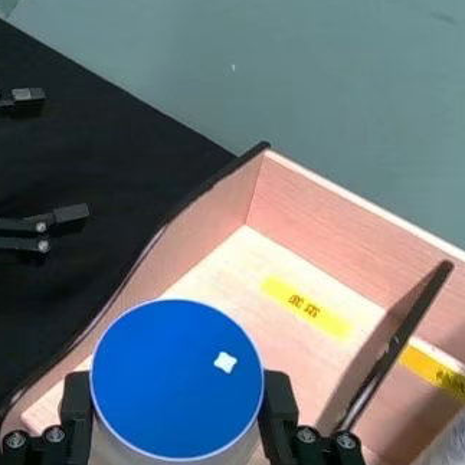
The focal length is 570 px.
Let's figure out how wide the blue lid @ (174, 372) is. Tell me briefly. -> roughly 0.045 m
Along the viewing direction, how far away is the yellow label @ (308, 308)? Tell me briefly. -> Estimated at 0.295 m.
